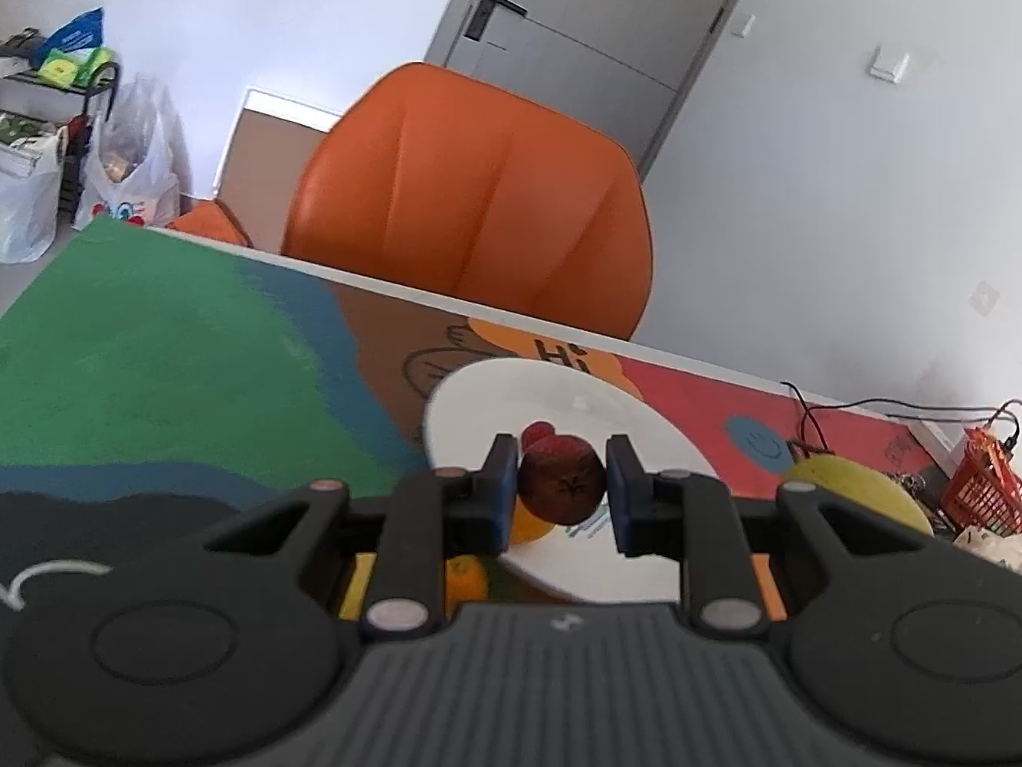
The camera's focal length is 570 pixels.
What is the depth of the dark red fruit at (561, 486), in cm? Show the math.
Physical span ≈ 2.2 cm
Edges: (561, 435), (561, 524)
Span in pixels = 524 - 435 = 89 px
Distance = focal length · physical span / span in pixels = 570 · 2.2 / 89 = 14.1 cm
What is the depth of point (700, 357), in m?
1.521
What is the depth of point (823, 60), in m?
1.317
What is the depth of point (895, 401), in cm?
95.4
